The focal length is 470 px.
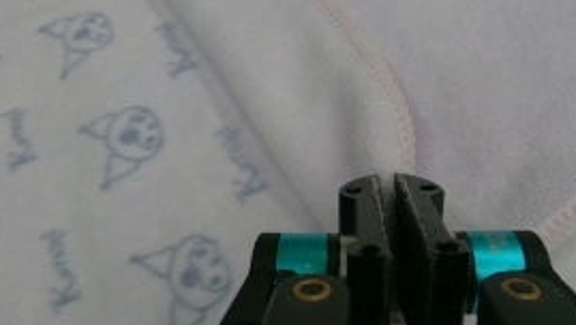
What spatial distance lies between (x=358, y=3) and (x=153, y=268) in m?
0.111

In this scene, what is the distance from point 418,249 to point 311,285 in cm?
2.4

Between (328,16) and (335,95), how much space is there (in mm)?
39

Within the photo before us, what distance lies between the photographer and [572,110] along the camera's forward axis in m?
0.125

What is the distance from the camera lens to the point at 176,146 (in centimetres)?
14.8

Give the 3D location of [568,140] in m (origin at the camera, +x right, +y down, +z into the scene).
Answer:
(0.078, -0.006, 0.122)

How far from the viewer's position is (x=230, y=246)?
0.405ft

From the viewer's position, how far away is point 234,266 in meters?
0.121

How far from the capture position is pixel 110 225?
15.2 cm

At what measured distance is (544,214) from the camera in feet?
0.327

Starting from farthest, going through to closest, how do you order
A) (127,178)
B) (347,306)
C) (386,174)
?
(127,178) > (386,174) > (347,306)

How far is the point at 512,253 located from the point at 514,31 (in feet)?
0.305

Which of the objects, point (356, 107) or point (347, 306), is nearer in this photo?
point (347, 306)

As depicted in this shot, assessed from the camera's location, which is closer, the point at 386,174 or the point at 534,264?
the point at 534,264

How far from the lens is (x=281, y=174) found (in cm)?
13.1

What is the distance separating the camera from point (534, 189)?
0.104 metres

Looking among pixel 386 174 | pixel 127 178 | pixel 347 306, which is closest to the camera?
pixel 347 306

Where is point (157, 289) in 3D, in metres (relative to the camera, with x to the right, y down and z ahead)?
(-0.038, 0.038, 0.138)

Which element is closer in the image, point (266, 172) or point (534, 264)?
point (534, 264)

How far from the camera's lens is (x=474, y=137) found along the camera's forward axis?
11.8 cm

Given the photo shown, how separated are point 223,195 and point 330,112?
0.038 metres

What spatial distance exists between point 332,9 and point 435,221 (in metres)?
0.102

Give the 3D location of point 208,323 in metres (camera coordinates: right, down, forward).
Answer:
(-0.019, 0.040, 0.113)
